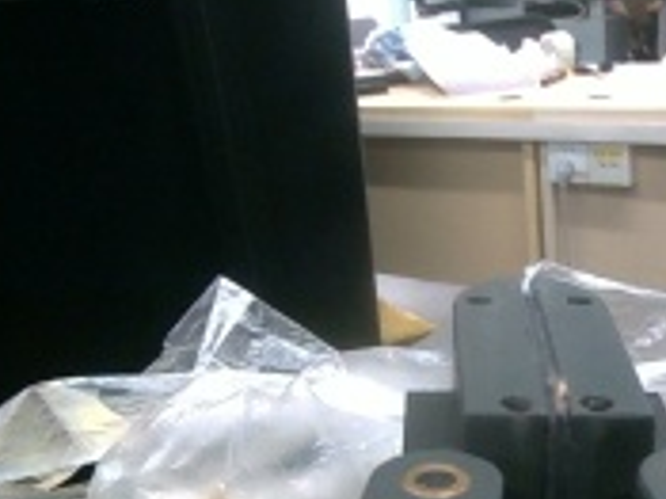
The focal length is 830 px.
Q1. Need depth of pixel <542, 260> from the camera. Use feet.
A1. 5.6

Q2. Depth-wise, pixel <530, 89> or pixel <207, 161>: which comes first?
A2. pixel <207, 161>

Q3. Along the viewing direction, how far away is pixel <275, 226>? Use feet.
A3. 5.2

